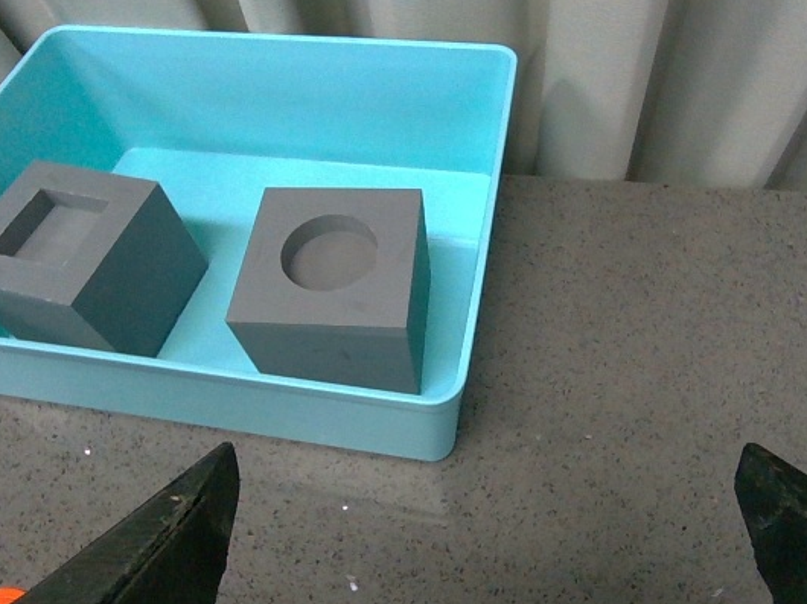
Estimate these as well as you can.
State whether the square-recess cube at column 84, row 259 appears left or right of the gripper.
a. right
b. left
Answer: b. left
how much do we shift the wrist sideways to center the fingers on the box at column 220, row 117
a. right 0.16 meters
b. left 0.16 meters
Answer: b. left 0.16 meters
Forward gap along the approach axis between gripper tips and the box at column 220, row 117?
a. 0.81 meters
b. 0.38 meters
Answer: b. 0.38 meters
How far away does the square-recess cube at column 84, row 259 sit from the point where this was shot?
a. 0.32 meters
b. 0.19 meters
Answer: a. 0.32 meters
